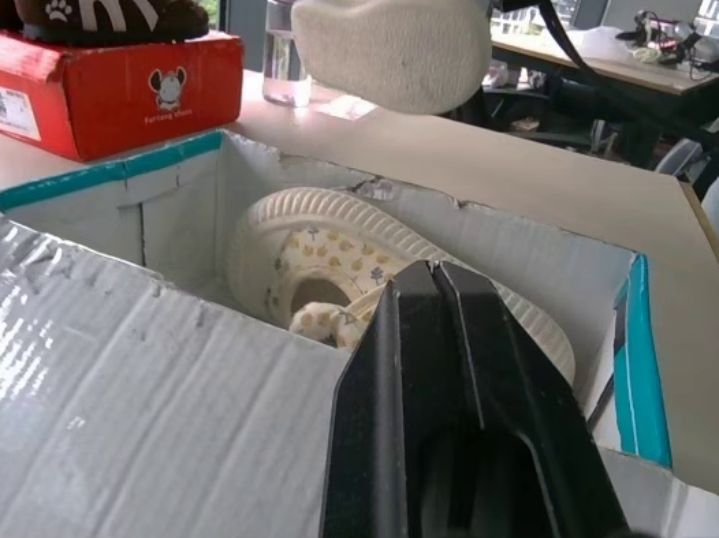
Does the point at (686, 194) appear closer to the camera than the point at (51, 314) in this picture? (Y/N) N
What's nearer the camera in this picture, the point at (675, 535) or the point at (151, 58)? point at (675, 535)
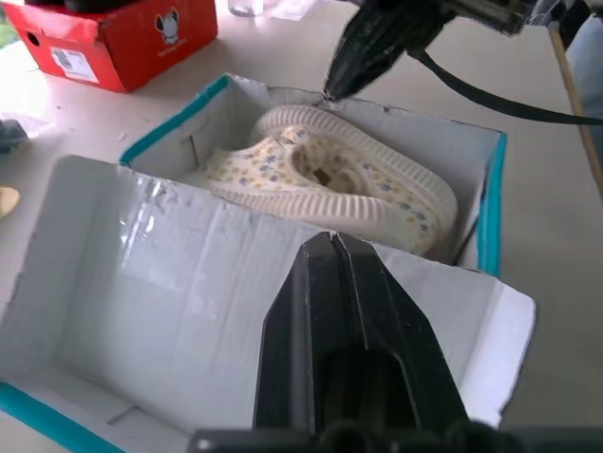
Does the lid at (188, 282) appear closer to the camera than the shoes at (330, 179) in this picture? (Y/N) Y
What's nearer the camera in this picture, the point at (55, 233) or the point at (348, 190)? point at (55, 233)
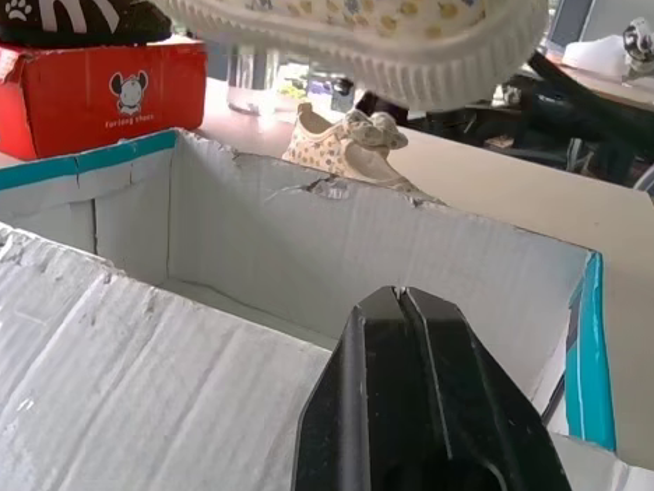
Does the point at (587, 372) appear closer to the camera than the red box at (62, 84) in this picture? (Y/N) Y
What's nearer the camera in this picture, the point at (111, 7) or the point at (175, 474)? point at (175, 474)
